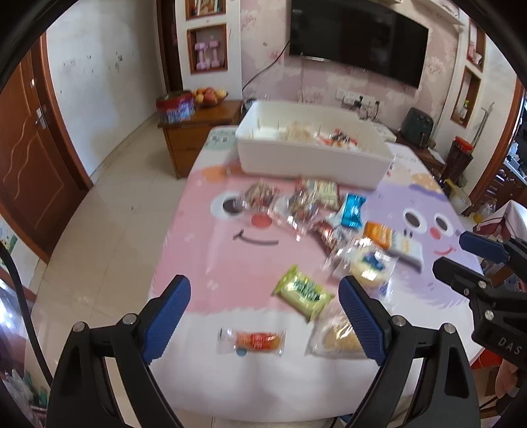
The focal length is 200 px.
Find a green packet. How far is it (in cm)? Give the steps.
Pixel: (303, 293)
Opposite edges: (292, 307), (312, 280)
Span in the image = sqrt((312 - 292)^2 + (307 - 280)^2) = 34 px
True span ≈ 4.2 cm
Distance from the camera = focal length * true span / span in the image = 200 * 4.2 / 34 = 24.7 cm
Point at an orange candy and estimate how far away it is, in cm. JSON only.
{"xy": [252, 341], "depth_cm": 19.5}
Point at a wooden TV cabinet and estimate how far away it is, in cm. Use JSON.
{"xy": [198, 132], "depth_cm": 111.0}
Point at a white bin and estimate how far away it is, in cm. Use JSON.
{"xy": [313, 158], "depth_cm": 34.3}
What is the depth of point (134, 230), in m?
1.132
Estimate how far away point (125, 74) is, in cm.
144.9
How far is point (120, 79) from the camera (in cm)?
141.0
